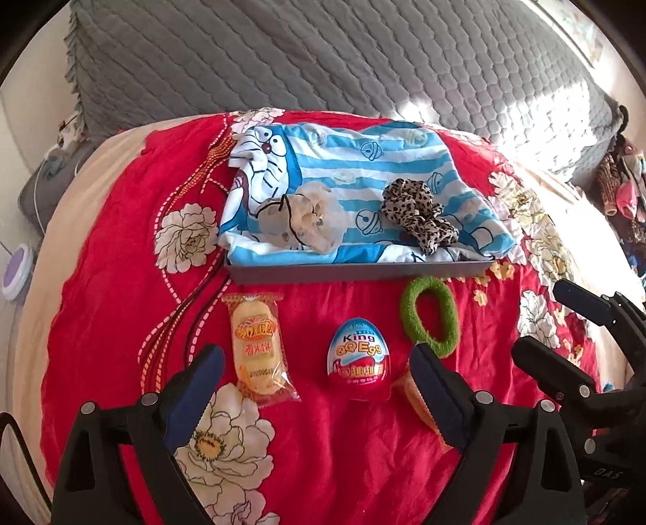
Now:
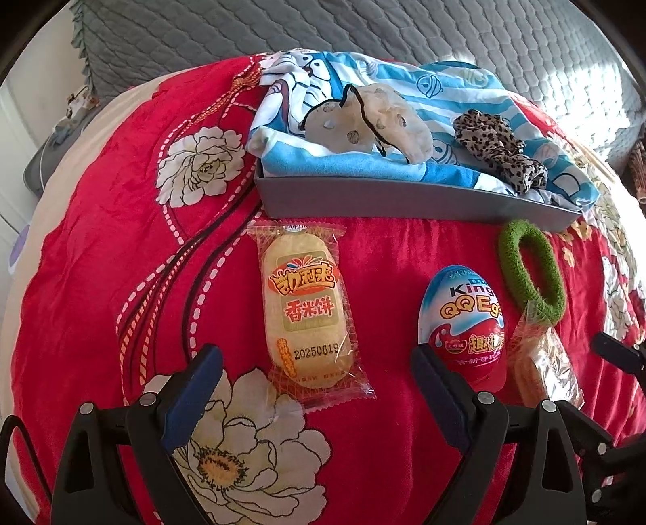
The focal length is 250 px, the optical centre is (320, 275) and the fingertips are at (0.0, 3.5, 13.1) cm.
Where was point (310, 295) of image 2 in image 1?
[258, 340]
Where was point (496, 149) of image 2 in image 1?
[411, 218]
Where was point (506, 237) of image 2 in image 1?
[406, 292]
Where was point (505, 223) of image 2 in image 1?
[410, 280]
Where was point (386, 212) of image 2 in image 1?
[313, 281]
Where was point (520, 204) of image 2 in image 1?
[422, 267]
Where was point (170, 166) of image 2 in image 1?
[164, 237]
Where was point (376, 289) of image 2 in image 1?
[303, 334]
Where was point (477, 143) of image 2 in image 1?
[396, 213]
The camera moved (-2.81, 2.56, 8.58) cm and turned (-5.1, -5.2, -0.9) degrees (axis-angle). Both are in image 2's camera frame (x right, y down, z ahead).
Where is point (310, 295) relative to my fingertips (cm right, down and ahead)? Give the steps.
Match in image 1: (258, 340)
Lens distortion: too large to triangulate
Estimated depth ≈ 11.4 cm
Right of the camera = (x - centre x) · depth / focal length = (310 - 320) · 11.4 / 250 = -0.5 cm
Down from the camera = (y - centre y) · depth / focal length = (295 - 275) · 11.4 / 250 = 0.9 cm
Offset = (right, down, depth) - fingertips = (-0.5, 0.9, 11.4) - (0.0, 3.5, 13.1) = (-0.5, -2.6, -1.7) cm
Would the fingertips close on that exact spot? no
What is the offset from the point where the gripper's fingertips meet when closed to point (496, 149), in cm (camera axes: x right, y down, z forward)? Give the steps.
Match in image 1: (411, 218)
Lens distortion: too large to triangulate
Estimated depth ≈ 16.1 cm
Right of the camera ≈ 15.8 cm
Down from the camera ≈ -11.3 cm
Offset = (right, down, depth) - fingertips = (15.8, -11.3, 16.1) - (0.0, 3.5, 13.1) = (15.8, -14.8, 3.0) cm
Would the fingertips close on that exact spot? no
